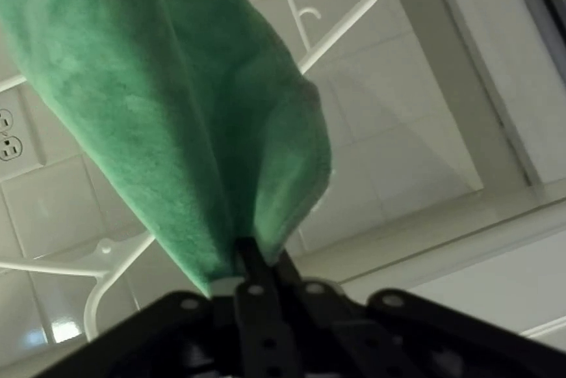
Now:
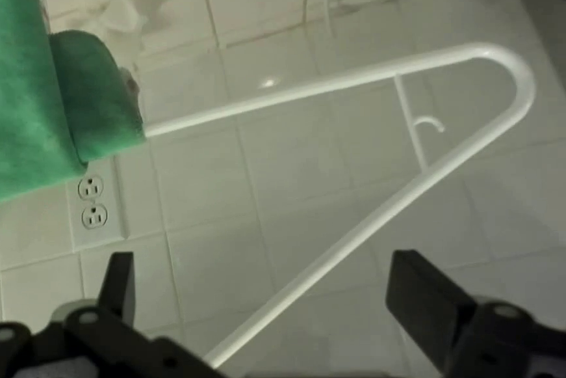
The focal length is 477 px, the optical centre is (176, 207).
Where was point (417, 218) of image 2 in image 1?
hidden
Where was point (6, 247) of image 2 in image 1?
out of view
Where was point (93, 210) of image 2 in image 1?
[7, 143]
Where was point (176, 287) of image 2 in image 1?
[99, 202]
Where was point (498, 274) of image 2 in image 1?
[358, 153]
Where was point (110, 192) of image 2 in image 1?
[20, 124]
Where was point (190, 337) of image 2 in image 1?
[118, 244]
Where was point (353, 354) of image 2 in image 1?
hidden
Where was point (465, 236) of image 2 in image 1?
[332, 125]
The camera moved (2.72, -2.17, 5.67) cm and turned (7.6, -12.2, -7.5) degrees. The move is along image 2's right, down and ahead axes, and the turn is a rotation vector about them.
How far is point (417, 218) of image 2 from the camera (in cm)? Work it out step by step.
Same point in image 1: hidden, so can't triangulate
Estimated depth ≈ 50.5 cm
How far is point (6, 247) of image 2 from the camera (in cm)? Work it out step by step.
Same point in image 1: out of view, so can't triangulate
Estimated depth ≈ 60.1 cm
